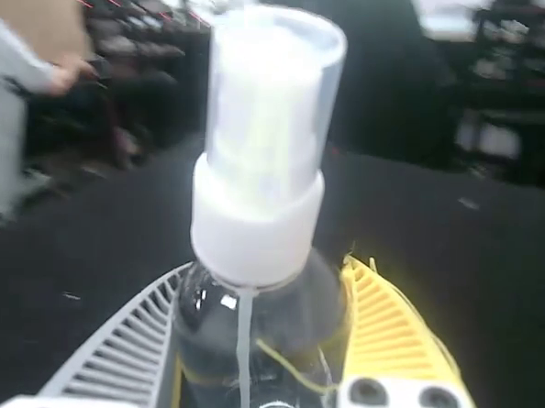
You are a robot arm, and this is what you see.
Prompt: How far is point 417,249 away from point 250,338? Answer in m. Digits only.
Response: 0.270

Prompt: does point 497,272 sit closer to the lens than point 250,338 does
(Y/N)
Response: N

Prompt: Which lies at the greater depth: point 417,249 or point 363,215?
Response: point 363,215

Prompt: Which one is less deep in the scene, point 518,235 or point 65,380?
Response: point 65,380

